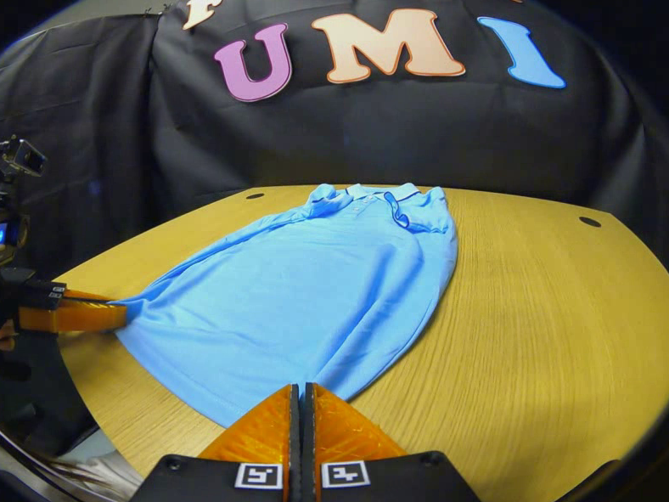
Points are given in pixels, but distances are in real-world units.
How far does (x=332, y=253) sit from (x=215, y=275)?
5.95 inches

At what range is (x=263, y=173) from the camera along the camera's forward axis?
0.82 m

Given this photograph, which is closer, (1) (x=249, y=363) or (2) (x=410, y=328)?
(1) (x=249, y=363)

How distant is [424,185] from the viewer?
0.69m

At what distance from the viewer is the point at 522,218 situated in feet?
1.45

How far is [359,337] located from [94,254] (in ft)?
3.76

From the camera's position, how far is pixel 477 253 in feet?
1.07

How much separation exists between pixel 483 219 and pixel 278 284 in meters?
0.38

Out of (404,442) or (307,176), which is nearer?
(404,442)

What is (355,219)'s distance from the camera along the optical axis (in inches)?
17.83

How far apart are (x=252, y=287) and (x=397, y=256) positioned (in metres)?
0.17

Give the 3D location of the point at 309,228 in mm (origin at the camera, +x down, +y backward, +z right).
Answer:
(-42, -438, -40)

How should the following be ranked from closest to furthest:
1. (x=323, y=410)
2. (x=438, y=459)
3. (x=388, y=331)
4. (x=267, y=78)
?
(x=438, y=459)
(x=323, y=410)
(x=388, y=331)
(x=267, y=78)

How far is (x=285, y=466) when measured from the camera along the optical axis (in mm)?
62

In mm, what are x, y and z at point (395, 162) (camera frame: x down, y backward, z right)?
(-268, -683, 166)

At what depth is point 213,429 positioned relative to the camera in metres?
0.13

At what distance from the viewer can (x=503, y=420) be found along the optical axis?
0.12 m
